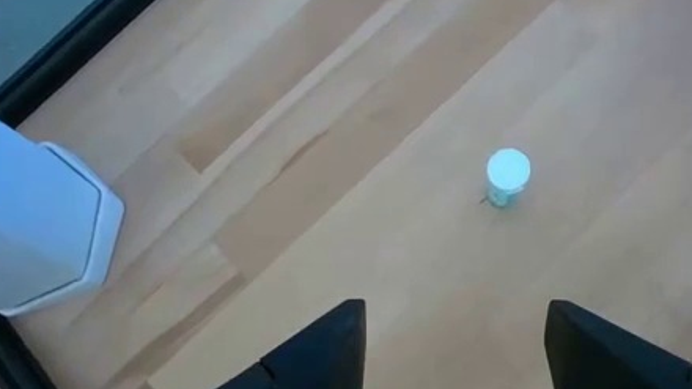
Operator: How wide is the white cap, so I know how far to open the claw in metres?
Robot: 0.026
